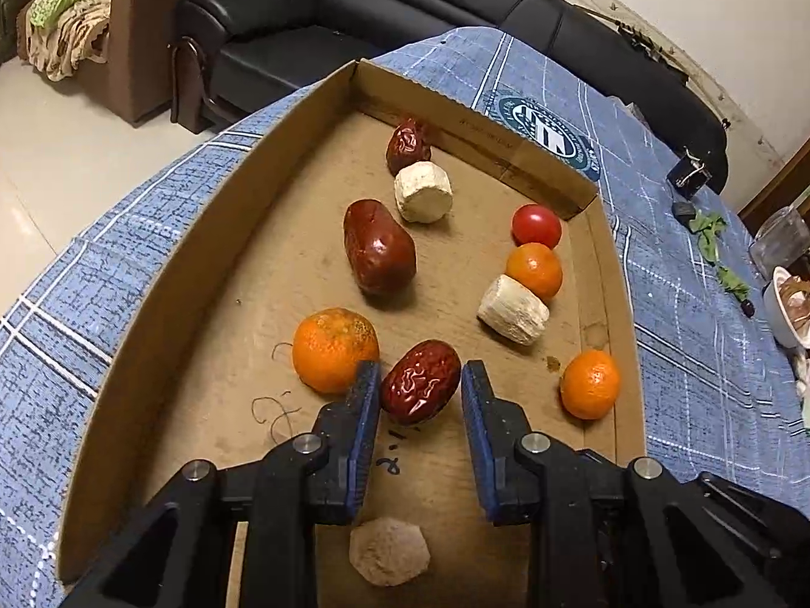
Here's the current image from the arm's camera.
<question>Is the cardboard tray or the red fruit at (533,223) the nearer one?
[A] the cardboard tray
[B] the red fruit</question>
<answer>A</answer>
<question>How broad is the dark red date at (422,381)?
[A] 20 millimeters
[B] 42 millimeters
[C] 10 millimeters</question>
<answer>A</answer>
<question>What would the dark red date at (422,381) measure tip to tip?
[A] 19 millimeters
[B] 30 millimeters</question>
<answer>B</answer>
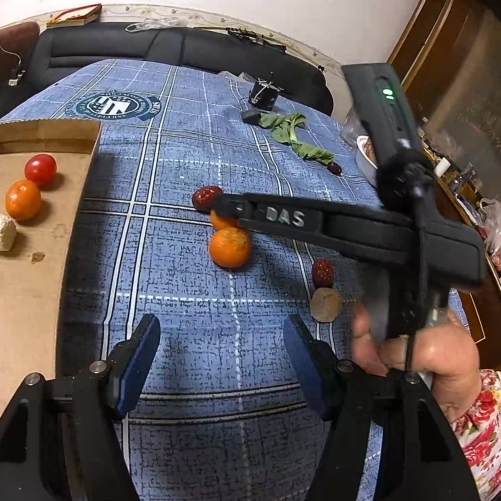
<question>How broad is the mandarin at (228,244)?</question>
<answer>31 millimeters</answer>
